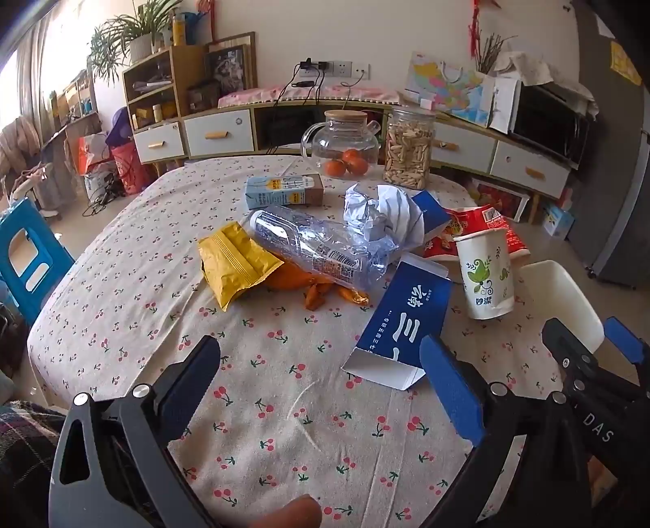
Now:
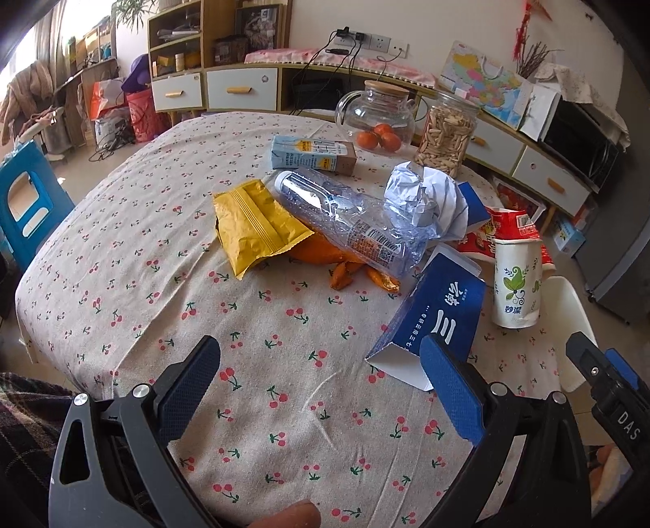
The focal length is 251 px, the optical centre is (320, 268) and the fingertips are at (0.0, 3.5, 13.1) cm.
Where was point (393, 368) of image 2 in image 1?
[369, 372]
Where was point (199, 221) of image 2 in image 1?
[188, 265]
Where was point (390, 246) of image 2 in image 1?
[349, 263]
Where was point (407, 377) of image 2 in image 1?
[384, 380]
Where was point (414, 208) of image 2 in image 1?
[364, 225]
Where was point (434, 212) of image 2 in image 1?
[386, 225]
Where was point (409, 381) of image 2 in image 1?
[387, 383]
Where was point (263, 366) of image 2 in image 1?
[250, 382]
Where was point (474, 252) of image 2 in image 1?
[440, 255]
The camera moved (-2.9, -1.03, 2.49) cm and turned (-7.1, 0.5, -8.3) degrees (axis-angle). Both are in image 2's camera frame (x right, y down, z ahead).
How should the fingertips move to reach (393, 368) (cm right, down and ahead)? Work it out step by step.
Match in image 1: (369, 372)
Lens distortion: too large to triangulate
Estimated depth ≈ 16.8 cm
Right of the camera ≈ 5.3 cm
Down from the camera ≈ 7.3 cm
From the fingertips = (right, down, depth) - fingertips = (5.3, 7.3, 16.8) - (0.0, 3.5, 13.1) = (5.3, 3.8, 3.7) cm
If I closed now, would that point be between the fingertips? no
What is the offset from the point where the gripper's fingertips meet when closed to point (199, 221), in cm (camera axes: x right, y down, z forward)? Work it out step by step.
Match in image 1: (188, 265)
Lens distortion: too large to triangulate
Estimated depth ≈ 25.9 cm
Right of the camera ≈ -13.8 cm
Down from the camera ≈ -5.3 cm
From the fingertips = (right, down, depth) - fingertips = (-13.8, -5.3, 25.9) - (0.0, 3.5, 13.1) = (-13.8, -8.8, 12.8) cm
If I closed now, would that point be between the fingertips? no
